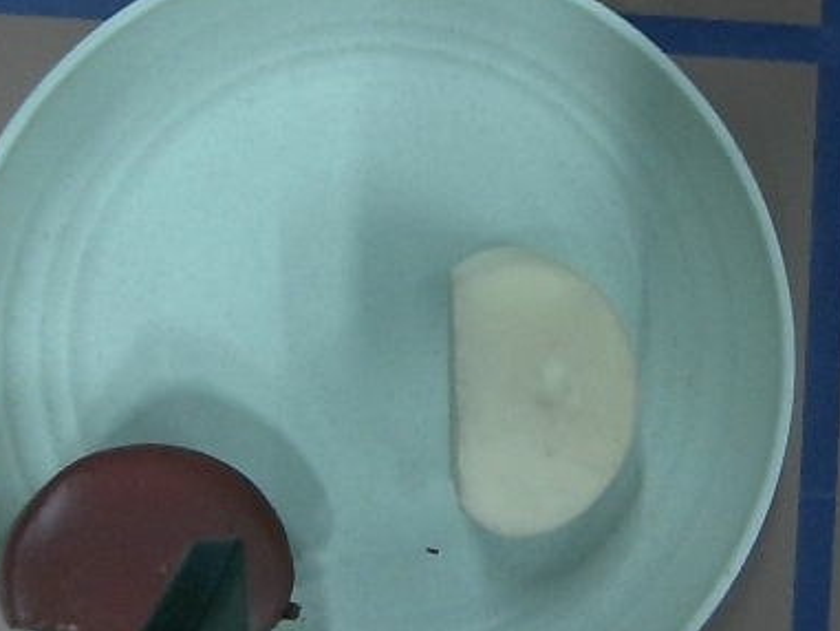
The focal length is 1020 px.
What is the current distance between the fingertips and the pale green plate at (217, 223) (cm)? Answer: 13.2
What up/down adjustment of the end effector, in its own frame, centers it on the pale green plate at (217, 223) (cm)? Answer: 4.0 up
